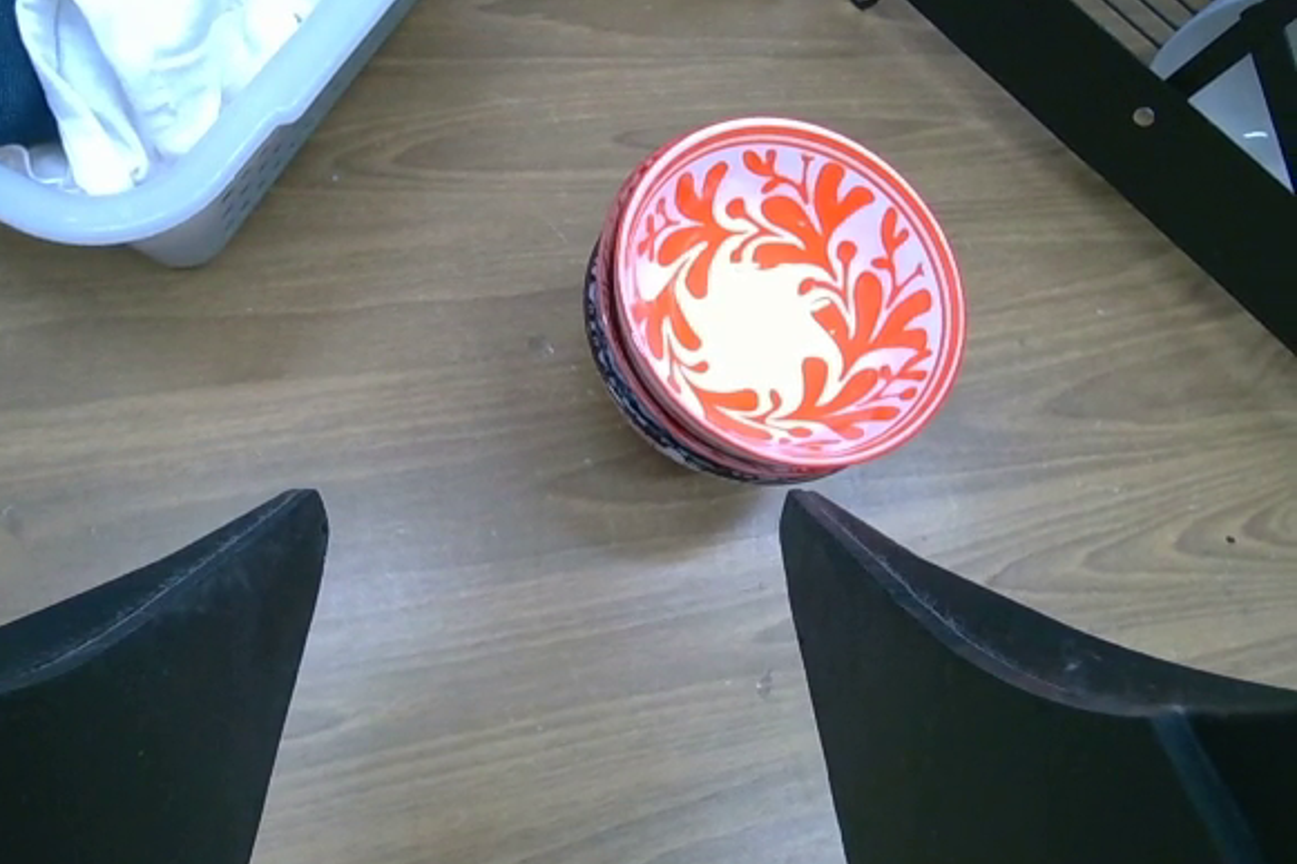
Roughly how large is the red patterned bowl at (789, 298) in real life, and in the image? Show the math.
Real size ≈ 11.3 cm
Edges: (701, 129), (866, 459)
Apparent size = sqrt((866 - 701)^2 + (459 - 129)^2) = 369 px
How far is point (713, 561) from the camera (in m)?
0.33
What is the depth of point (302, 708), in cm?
29.0
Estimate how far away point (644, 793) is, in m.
0.30
